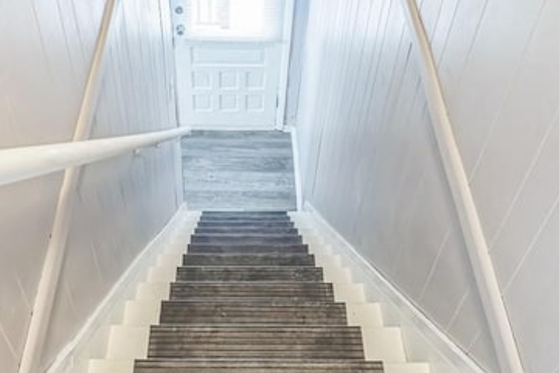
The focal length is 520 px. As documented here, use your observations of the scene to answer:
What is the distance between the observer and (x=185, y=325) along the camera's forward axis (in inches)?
69.7

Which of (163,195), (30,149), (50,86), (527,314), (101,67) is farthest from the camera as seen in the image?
(163,195)

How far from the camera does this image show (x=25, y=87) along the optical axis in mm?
1080

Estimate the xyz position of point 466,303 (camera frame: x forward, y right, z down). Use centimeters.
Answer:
(132, 46, 29)

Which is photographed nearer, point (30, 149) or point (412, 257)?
point (30, 149)

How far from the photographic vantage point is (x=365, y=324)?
2.03 m

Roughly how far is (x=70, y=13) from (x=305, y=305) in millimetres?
1362

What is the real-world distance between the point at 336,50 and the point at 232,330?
7.20ft

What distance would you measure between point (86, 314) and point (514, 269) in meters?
1.15

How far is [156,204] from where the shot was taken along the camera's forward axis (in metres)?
3.17

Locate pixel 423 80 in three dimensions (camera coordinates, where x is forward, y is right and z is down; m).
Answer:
(1.56, 0.41, -0.31)

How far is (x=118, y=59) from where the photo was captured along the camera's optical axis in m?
2.15

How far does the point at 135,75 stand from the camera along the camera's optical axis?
8.30 ft

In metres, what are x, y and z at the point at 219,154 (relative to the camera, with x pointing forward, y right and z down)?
(5.98, -0.70, -0.37)

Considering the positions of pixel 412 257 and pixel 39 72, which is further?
pixel 412 257

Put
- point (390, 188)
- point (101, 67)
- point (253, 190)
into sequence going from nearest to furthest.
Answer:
point (101, 67) < point (390, 188) < point (253, 190)

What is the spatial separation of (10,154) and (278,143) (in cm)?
544

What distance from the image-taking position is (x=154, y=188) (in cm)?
313

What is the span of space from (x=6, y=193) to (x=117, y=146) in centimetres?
41

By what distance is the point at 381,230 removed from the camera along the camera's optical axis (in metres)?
2.22

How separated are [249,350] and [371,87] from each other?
1323 millimetres

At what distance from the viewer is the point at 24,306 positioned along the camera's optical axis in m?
1.06

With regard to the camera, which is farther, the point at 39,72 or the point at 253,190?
the point at 253,190
